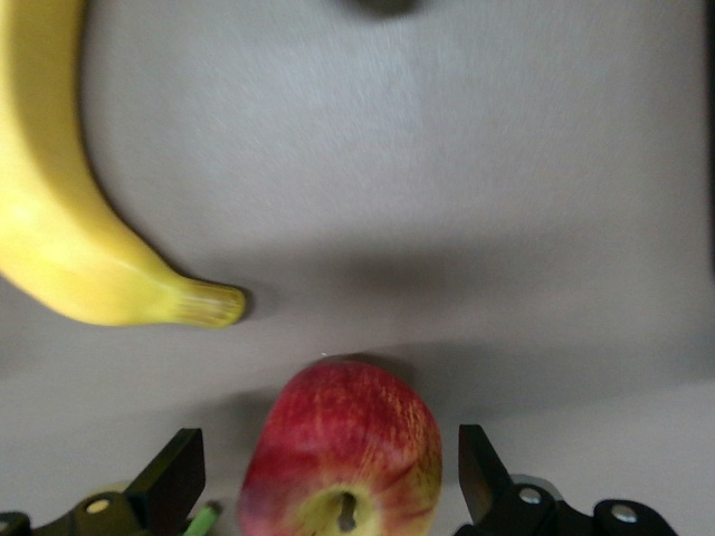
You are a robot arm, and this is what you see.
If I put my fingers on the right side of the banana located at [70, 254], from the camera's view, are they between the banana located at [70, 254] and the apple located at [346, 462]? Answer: yes
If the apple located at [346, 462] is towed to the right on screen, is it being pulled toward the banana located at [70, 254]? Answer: no
